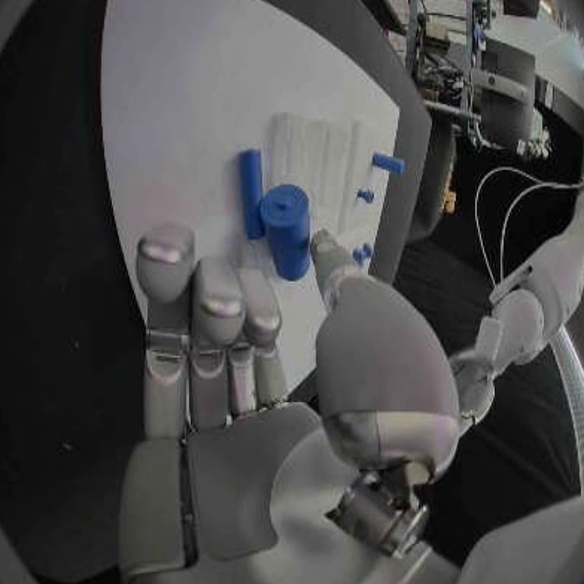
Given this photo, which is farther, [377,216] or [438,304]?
[438,304]

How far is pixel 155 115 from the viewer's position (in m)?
0.073

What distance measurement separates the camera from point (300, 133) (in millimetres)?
142

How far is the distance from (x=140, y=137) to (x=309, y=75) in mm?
129

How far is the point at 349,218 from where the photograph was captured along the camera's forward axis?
247 millimetres

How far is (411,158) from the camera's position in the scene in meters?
0.400

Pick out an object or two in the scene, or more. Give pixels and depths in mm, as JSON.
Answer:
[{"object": "blue cylinder", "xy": [286, 231], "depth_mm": 126}, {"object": "ribbed white block", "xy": [318, 158], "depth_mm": 166}, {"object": "longer blue bar", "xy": [251, 192], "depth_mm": 125}]

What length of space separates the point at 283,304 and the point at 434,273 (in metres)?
2.295

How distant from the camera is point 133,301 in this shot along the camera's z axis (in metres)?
0.104

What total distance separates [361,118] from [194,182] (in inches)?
7.66

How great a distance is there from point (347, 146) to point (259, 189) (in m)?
0.125

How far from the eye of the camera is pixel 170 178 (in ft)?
0.307

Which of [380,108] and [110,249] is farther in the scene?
[380,108]

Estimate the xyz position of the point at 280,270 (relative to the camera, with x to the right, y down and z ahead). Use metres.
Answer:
(-0.009, -0.014, 0.163)

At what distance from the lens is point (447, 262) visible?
84.48 inches

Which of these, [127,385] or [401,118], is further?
[401,118]

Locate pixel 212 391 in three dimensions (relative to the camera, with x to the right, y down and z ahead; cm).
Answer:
(-3.8, 3.8, 8.7)

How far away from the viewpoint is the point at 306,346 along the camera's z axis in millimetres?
308
